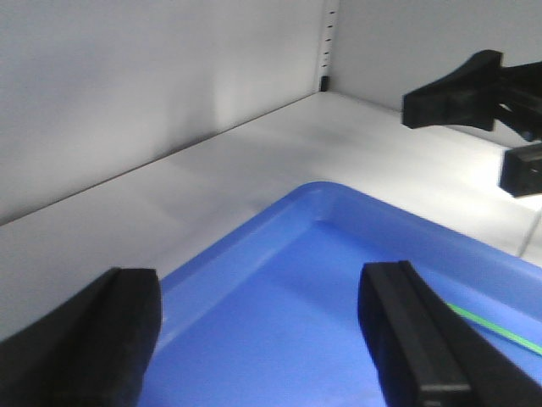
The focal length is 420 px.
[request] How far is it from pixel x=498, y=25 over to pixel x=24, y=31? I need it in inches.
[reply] 19.9 inches
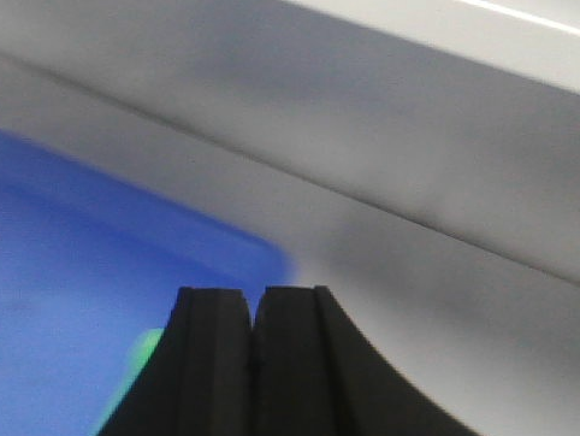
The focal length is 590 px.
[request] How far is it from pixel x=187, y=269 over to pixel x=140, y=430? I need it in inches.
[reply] 15.6 inches
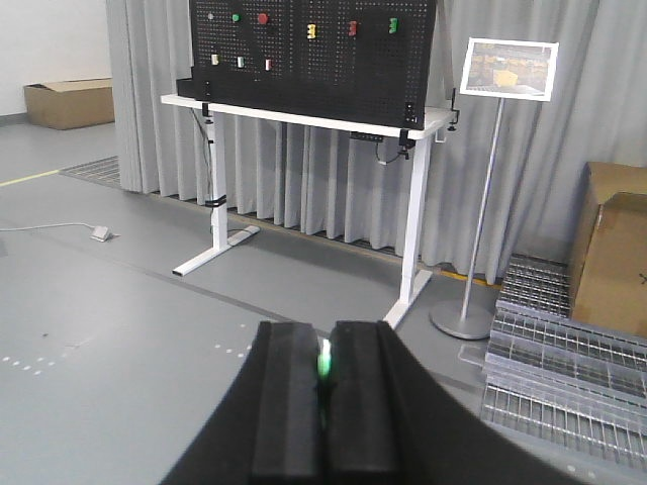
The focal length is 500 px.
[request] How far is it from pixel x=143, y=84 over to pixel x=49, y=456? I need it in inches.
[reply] 88.5 inches
